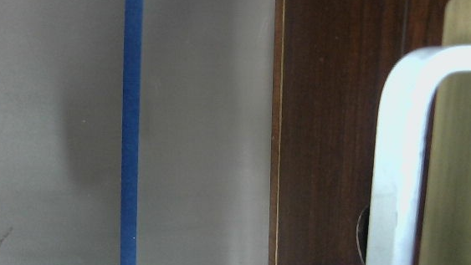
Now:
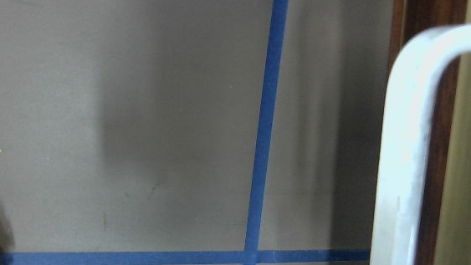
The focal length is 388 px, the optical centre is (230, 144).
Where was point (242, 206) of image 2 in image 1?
[112, 250]
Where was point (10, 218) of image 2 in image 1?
out of view
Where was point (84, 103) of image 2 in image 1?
out of view
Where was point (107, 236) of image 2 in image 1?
out of view
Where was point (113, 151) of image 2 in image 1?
out of view
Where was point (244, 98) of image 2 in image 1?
[102, 132]
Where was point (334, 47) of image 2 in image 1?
[199, 72]
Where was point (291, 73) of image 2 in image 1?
[154, 102]
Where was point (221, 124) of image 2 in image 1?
[76, 162]
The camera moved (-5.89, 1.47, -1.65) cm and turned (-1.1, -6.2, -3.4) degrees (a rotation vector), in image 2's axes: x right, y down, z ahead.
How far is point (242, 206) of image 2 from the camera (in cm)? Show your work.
Match in image 1: (112, 250)
Lens distortion: small
Corrected for the turn = (112, 250) rotated by (1.1, 6.2, 3.4) degrees = (151, 234)
Shift in x = 151 - 242 = -91 px
Pixels from centre = 151 - 230 = -79 px
Depth = (focal length * move right - pixels from centre * move ahead) / shift = (388 * (-5.89) - (-79) * (-1.65)) / (-91) = (-2285.32 - 130.35) / (-91) = -2415.67 / (-91) = 26.5 cm
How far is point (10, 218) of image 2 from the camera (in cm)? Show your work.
Match in image 1: out of view, so can't triangulate
Estimated depth: about 23.5 cm
